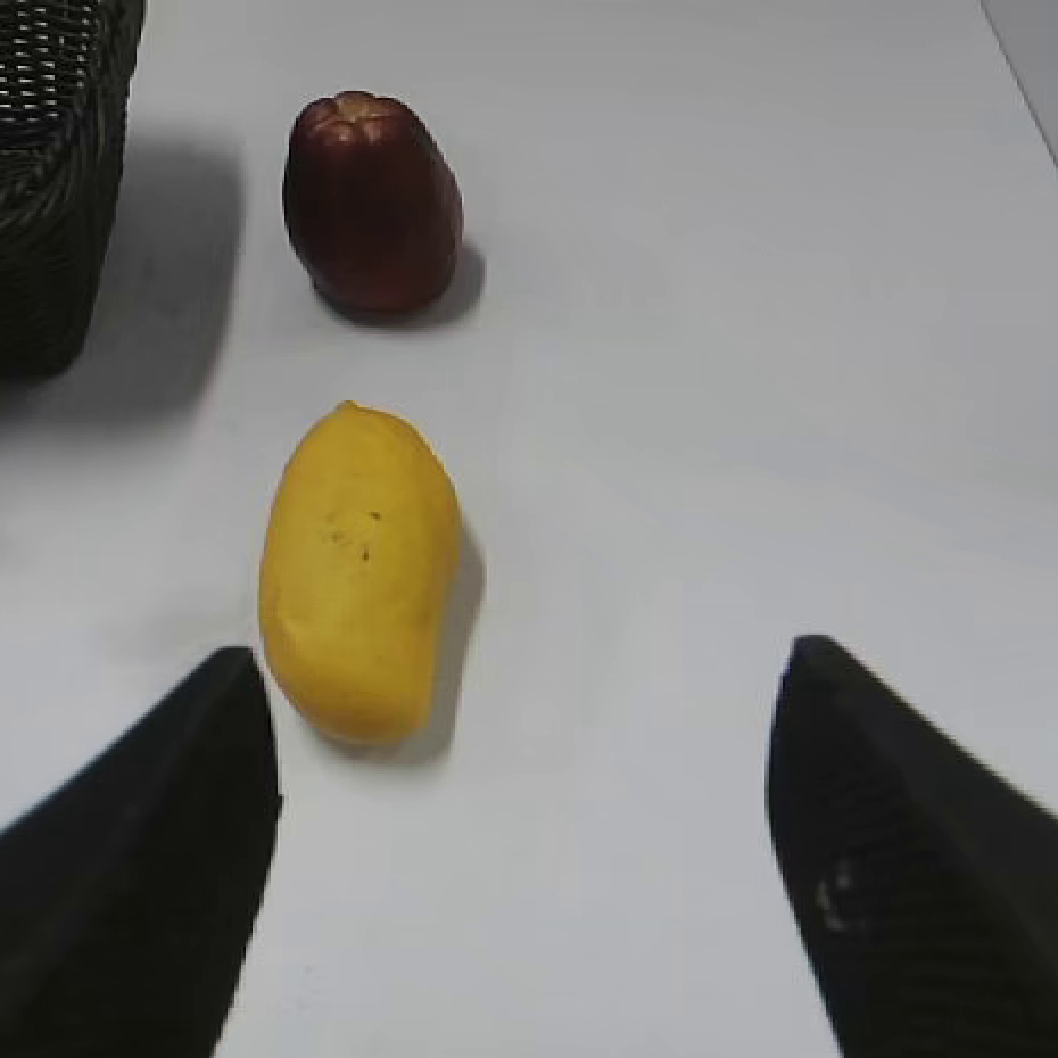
**What's the actual width across the dark red fruit?
A: 12 cm
B: 7 cm**
B

**Depth comparison between the mango and the dark red fruit: which is farther?
A: the mango
B: the dark red fruit**
B

**How far apart, point to point, are the dark red fruit located at (372, 201) and the mango located at (358, 569)?
A: 5 cm
B: 32 cm
C: 10 cm
D: 17 cm**
D

